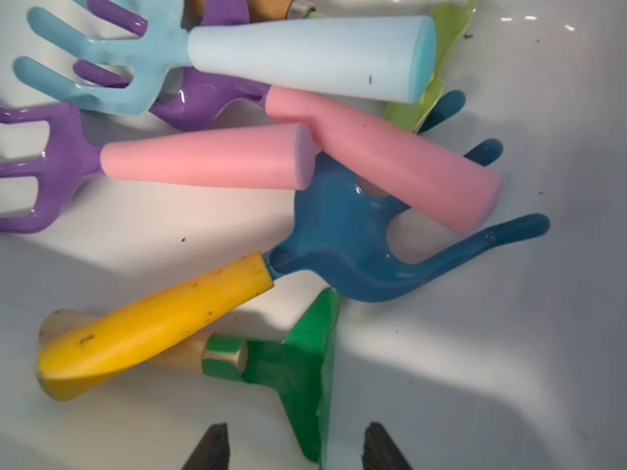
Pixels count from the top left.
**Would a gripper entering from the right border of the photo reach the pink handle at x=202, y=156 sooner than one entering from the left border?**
no

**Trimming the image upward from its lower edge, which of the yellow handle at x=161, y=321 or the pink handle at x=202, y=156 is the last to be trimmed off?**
the pink handle

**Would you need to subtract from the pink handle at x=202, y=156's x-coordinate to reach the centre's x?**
no

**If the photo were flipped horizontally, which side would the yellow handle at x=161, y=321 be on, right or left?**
right

